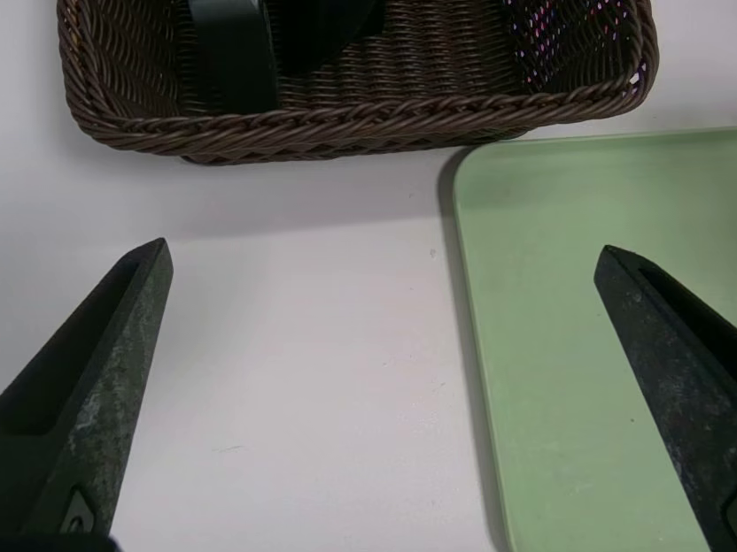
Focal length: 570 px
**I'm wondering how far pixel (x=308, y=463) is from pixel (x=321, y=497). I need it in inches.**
about 0.8 in

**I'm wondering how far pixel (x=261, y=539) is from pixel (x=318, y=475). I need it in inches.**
about 1.8 in

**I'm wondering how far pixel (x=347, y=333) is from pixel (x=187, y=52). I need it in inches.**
about 8.7 in

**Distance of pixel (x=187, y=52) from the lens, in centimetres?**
about 38.2 cm

